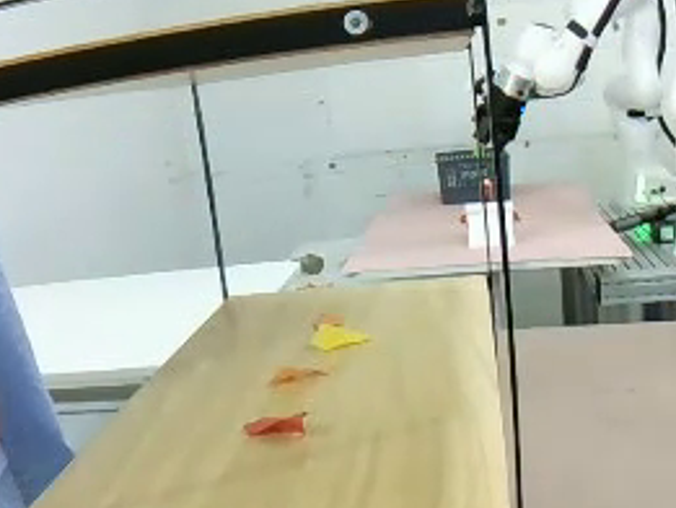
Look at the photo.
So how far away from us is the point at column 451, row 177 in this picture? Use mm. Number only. 2580
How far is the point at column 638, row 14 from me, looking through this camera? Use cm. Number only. 255.9
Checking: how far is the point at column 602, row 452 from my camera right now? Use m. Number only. 0.742
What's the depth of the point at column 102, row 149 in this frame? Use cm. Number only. 288.6
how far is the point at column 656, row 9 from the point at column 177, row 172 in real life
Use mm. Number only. 1890
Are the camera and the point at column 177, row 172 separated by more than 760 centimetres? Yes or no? No.
